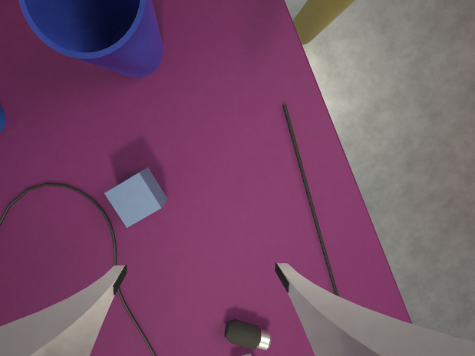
Operator: How far are you from the block near (136, 197)? Measure from the fingertips.
Robot: 4.6 inches
Operator: Give the along-axis distance from the fingertip plane to the cup.
Robot: 3.9 inches
Operator: What is the forward (approach-axis) distance from the jaw tips to the plug?
Robot: 4.6 inches
Operator: How would you describe where the point at (124, 190) is, relative to the fingers, on all three gripper axes?
Robot: 2.5 inches left, 0.9 inches up, 4.0 inches forward
Operator: How far is the point at (41, 231) from the end of the gripper fingers?
Robot: 8.4 inches
Operator: Left/right offset of the plug with respect to the end effector?
Robot: 1.8 inches right
